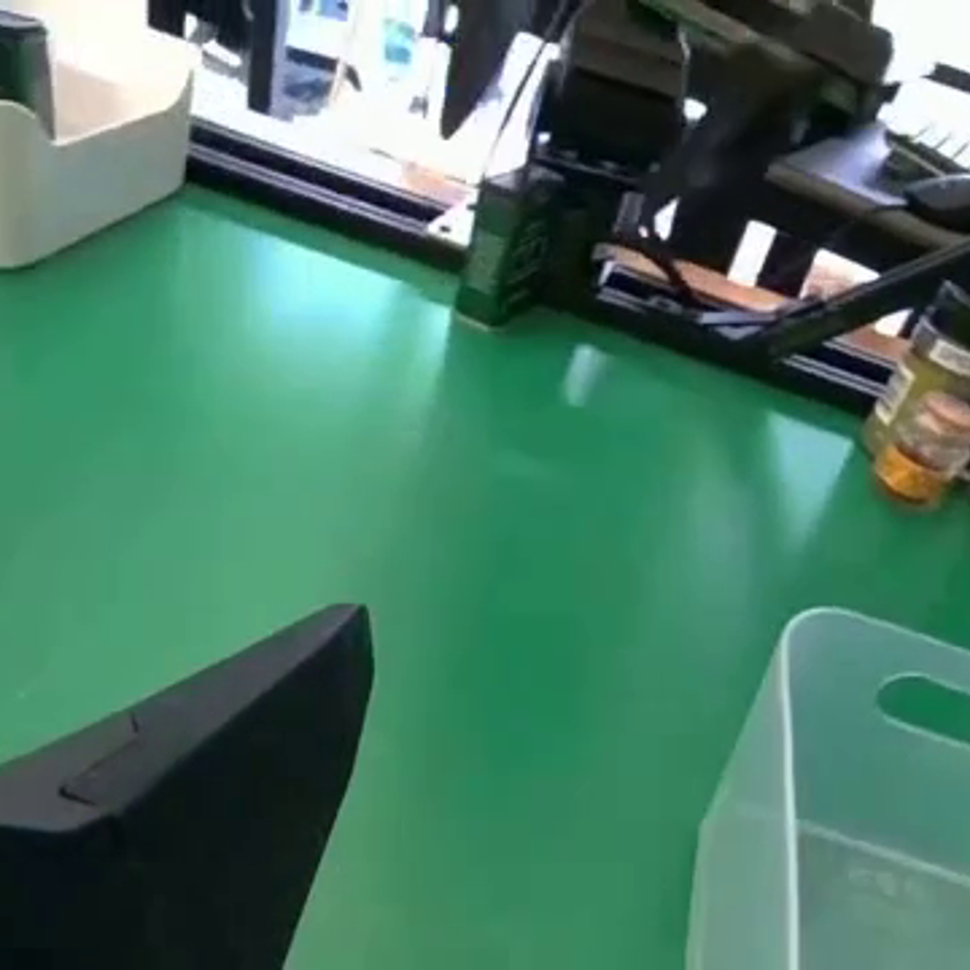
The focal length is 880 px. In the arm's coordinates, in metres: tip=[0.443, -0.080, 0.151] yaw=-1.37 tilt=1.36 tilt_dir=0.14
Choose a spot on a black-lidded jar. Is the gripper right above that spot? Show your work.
Black-lidded jar: at (965, 324)
Where the gripper would land: below the image
Error right in the image ≈ 0.211 m
Error up in the image ≈ 0.353 m
Image right, in the arm's axes = (cos(yaw), sin(yaw)) = (cos(-1.37), sin(-1.37)) = (0.199, -0.980)
Image up, in the arm's axes = (-sin(yaw), cos(yaw)) = (0.980, 0.199)
Move = error right * image right + error up * image up = 0.211 * (0.199, -0.980) + 0.353 * (0.980, 0.199) = (0.388, -0.137) m
New position = tip + move = (0.443, -0.080) + (0.388, -0.137) = (0.831, -0.217) m
Distance to move = sqrt(0.388^2 + (-0.137)^2) = 0.411 m
Lined up (within 0.02 m)? 0.411 >= 0.02, so no
